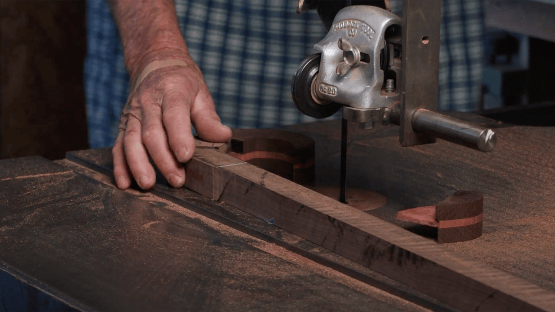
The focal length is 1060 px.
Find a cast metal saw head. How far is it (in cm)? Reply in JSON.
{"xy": [352, 64], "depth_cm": 107.9}
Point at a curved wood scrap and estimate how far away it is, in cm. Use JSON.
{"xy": [276, 152], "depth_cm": 127.3}
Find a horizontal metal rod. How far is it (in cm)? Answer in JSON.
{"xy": [453, 129], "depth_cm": 102.6}
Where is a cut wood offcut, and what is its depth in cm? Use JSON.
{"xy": [451, 217], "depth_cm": 106.9}
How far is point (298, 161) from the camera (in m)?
1.245
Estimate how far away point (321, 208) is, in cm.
106.3
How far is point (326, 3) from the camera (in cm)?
118.4
